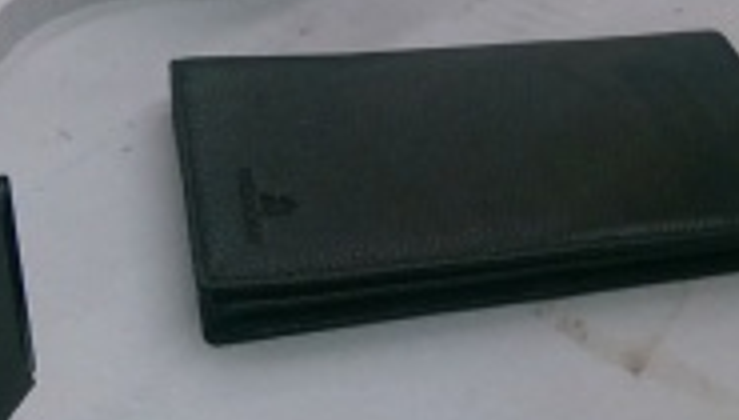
The depth at the surface at (477, 42) is 0.32 m.
The distance from the surface at (21, 130) to the surface at (437, 362) is 0.14 m.
distance from the surface at (577, 194) to the surface at (229, 206) is roughly 0.09 m
